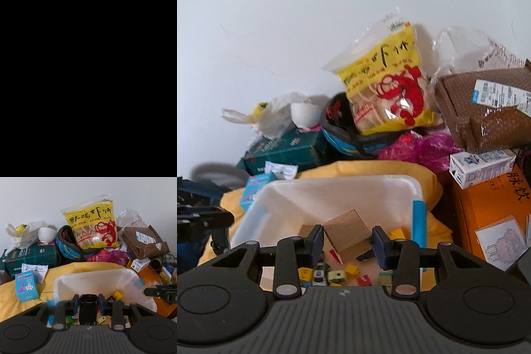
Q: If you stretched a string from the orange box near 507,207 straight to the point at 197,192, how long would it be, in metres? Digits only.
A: 0.966
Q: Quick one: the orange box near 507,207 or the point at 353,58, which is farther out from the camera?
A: point at 353,58
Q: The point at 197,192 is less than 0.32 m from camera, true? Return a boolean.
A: False
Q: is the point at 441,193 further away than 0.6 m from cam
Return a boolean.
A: False
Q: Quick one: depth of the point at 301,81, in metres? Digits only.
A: 0.562
